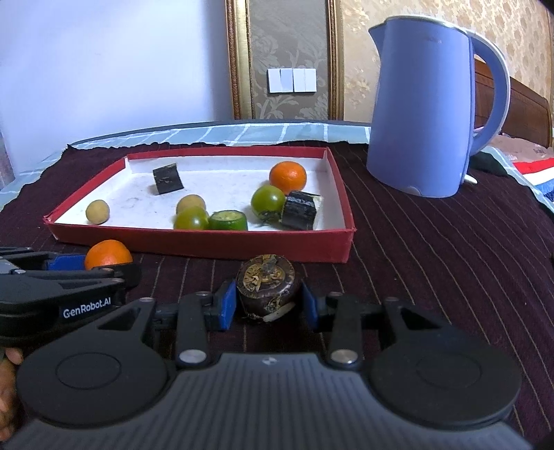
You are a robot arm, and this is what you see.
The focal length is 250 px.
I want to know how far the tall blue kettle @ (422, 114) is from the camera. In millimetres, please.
245
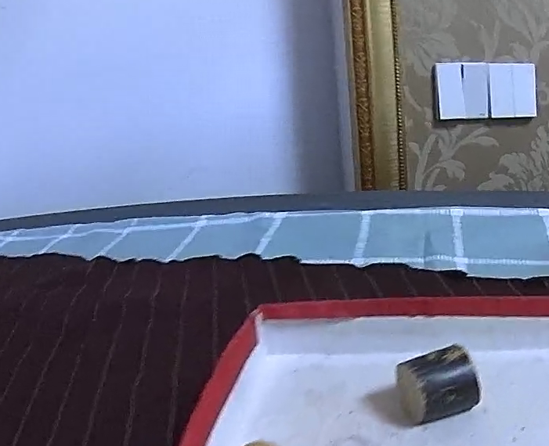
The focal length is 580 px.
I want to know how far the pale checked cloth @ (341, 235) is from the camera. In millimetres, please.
549
